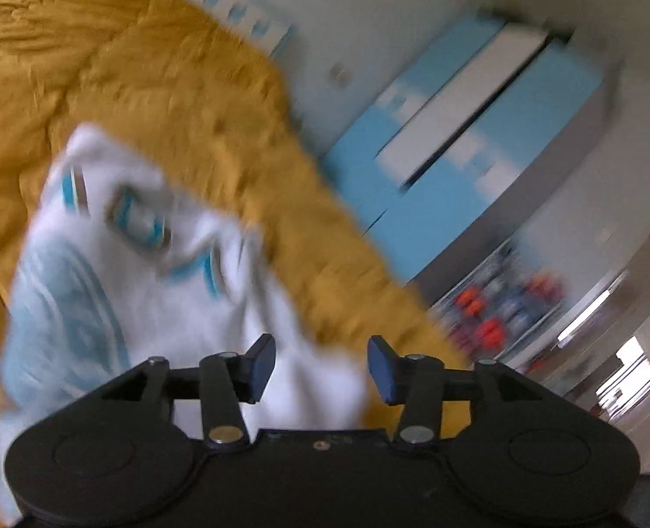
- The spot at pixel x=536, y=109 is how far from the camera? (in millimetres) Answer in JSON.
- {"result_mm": 1319}
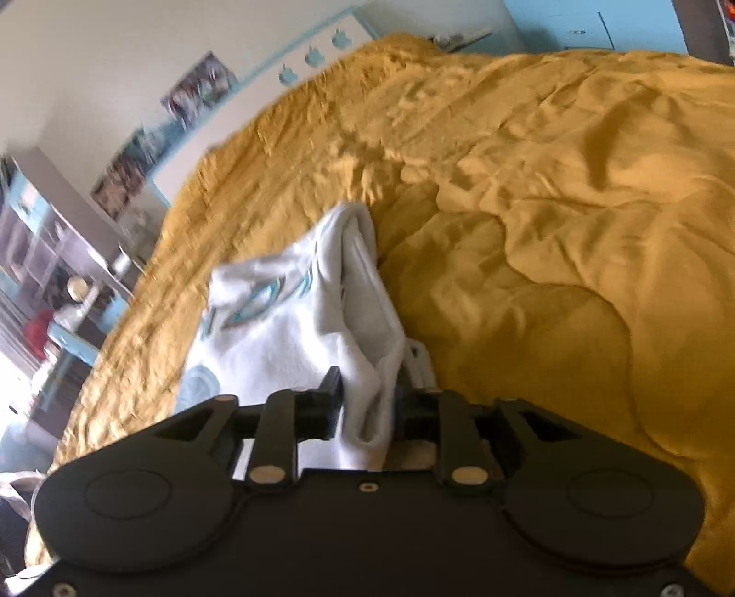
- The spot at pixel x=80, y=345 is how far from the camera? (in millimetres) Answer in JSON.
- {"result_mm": 1073}
